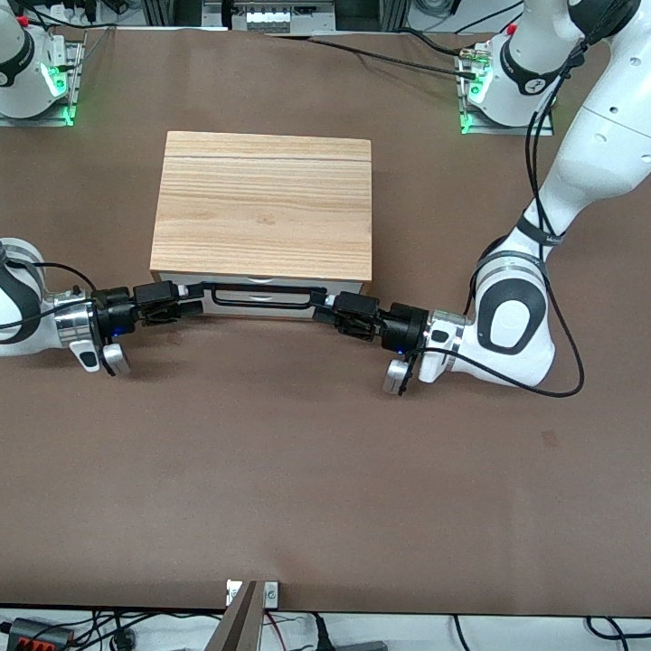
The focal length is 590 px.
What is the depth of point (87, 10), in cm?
221.8
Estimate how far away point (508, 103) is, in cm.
121.3
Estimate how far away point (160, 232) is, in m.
0.940
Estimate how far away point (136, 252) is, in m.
1.170
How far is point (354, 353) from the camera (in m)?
1.102
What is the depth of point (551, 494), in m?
1.016
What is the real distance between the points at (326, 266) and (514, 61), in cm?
60.2
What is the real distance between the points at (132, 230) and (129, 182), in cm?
11.3
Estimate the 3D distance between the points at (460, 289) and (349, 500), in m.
0.454
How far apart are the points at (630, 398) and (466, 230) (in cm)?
43.0
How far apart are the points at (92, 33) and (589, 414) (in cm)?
130.9
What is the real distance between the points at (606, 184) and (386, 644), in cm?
75.2
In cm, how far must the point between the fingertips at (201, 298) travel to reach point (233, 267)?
7.8
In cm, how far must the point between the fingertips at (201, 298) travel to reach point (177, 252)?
8.2
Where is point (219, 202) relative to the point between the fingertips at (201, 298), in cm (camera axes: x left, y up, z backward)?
-2.9, 15.6, -0.7
